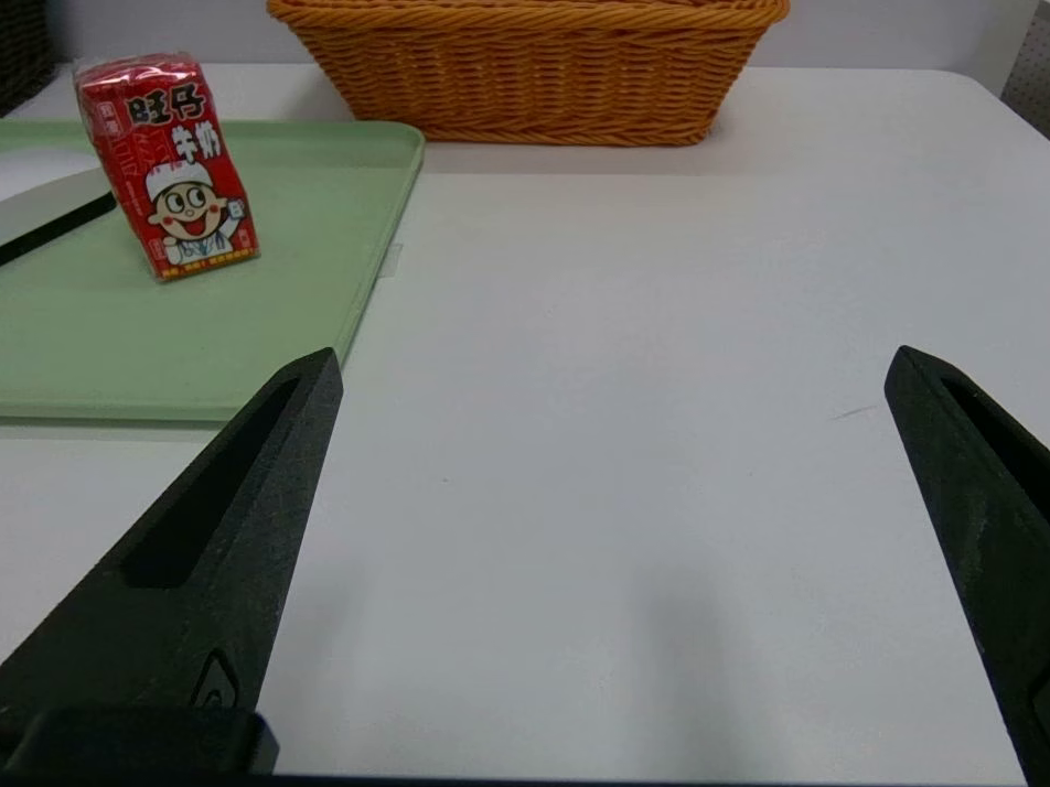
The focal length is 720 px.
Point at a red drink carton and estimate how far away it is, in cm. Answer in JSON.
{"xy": [143, 95], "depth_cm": 28.8}
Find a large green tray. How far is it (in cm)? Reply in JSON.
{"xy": [65, 340], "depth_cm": 30.3}
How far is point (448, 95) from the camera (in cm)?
42.7
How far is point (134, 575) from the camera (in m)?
0.07
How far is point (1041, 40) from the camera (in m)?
0.90
